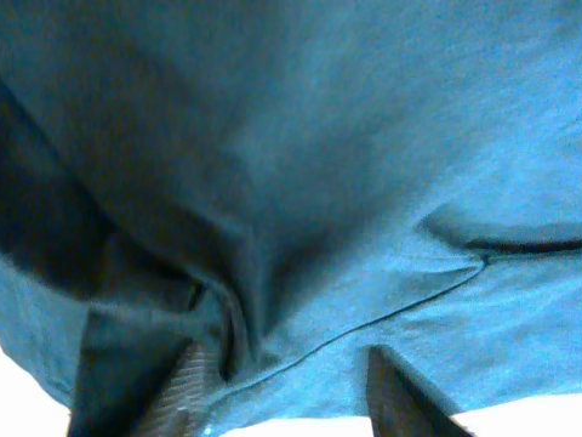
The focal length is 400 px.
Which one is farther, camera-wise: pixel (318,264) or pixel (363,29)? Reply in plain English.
Pixel (318,264) is further away.
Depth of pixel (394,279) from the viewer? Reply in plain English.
The camera is 16.9cm from pixel (394,279).
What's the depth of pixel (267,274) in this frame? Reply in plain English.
That's 16.0cm.
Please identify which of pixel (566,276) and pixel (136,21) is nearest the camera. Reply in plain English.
Pixel (136,21) is closest.
